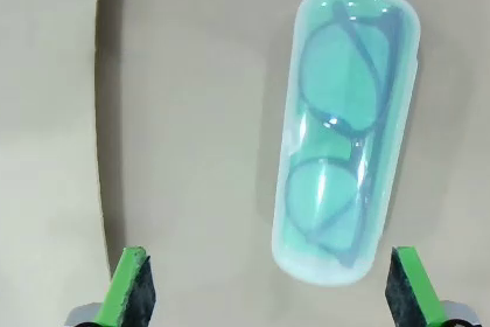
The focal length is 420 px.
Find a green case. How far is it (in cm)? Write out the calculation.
Location: (347, 134)
Endpoints: (282, 129), (401, 142)
Size in pixels = √((401 - 282)² + (142 - 129)²) = 120 px
Physical size ≈ 6.3 cm
Distance from the camera = focal length · physical size / size in pixels = 420 · 6.3 / 120 = 22.1 cm
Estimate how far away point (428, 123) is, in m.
0.223
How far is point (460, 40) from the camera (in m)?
0.205
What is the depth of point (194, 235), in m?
0.274
